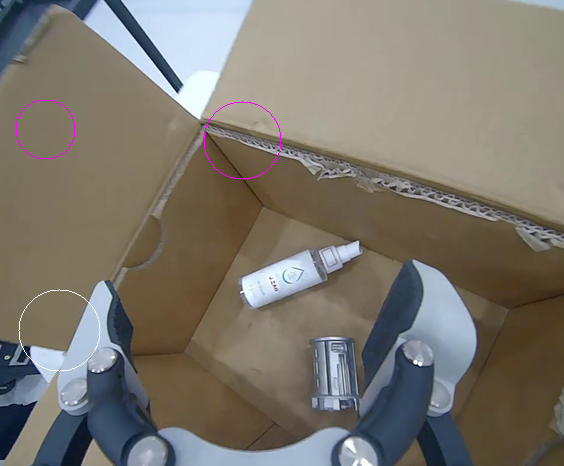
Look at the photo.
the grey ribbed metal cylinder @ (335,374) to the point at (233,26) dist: 67 in
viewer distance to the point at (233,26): 57 in
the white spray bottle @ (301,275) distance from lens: 12 in
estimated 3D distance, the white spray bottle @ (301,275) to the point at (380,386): 9 in
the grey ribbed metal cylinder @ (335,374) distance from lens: 10 in
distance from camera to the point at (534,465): 5 in
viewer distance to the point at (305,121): 8 in
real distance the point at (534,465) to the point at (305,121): 9 in
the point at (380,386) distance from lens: 3 in
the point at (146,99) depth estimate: 8 in
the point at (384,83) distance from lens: 8 in
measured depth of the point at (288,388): 12 in
